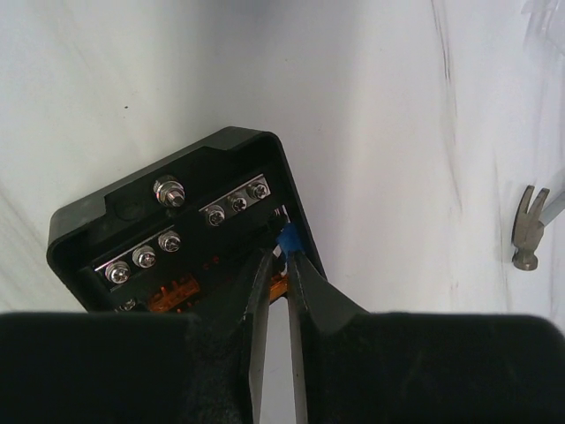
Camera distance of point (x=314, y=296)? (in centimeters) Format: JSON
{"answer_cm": 9.1}
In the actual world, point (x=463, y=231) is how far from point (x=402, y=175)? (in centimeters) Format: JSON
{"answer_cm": 10.1}
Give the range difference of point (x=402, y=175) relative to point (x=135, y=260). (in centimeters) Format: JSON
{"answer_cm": 10.5}
